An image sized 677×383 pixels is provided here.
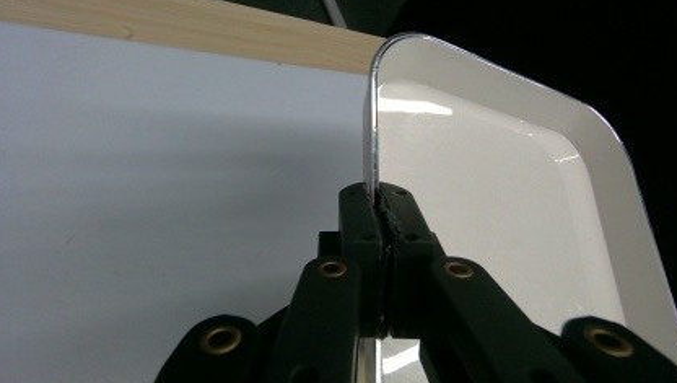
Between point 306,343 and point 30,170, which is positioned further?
point 30,170

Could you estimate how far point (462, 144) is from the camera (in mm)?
162

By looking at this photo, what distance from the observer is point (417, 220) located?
0.276 ft

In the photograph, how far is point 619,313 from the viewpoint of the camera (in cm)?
15.4

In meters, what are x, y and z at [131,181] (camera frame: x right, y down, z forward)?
(-0.118, -0.006, 0.200)

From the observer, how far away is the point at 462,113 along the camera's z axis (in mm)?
169

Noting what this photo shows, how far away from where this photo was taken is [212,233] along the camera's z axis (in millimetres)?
209

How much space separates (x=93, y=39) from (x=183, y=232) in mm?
145

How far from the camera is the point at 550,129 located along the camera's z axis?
0.19 metres

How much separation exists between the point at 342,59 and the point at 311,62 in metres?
0.04

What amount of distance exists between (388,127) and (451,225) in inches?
1.81

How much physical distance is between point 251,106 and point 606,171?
227 mm

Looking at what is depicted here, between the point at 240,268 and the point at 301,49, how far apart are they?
0.784 feet

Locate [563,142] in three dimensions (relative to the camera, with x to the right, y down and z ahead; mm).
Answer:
(120, -26, 186)

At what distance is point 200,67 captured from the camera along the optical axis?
10.31 inches

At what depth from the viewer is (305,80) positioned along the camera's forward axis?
31.0cm

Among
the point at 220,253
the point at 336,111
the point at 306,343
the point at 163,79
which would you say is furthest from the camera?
the point at 336,111

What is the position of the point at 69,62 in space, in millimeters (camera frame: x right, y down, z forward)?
(-164, -78, 215)

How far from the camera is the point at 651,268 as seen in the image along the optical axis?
15.5 cm

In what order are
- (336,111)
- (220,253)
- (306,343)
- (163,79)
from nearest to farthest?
(306,343), (220,253), (163,79), (336,111)

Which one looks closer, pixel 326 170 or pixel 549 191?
pixel 549 191

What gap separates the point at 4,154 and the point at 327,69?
257 mm

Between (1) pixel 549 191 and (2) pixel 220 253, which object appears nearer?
(1) pixel 549 191
